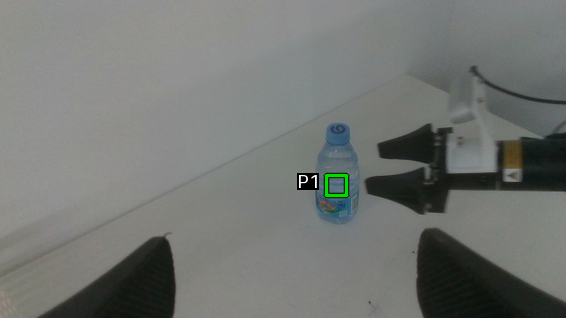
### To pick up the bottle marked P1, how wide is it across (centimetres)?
6.0

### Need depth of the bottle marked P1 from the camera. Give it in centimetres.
53.5

